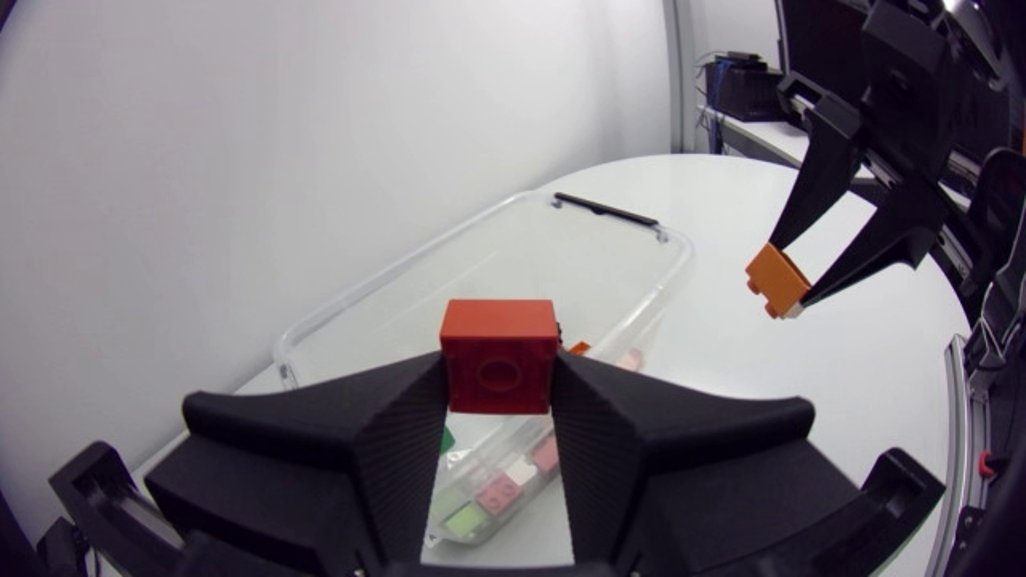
### How far should the jaws open to grab the red brick at [499, 356] in metres? Digits only.
0.029

### Which object, the red brick at [499, 356] or the container at [643, 255], has more distance to the camera?
container

### Tell me how far it is between the red brick at [499, 356] and the container at [643, 255]. Use metres. Digits only.
0.221

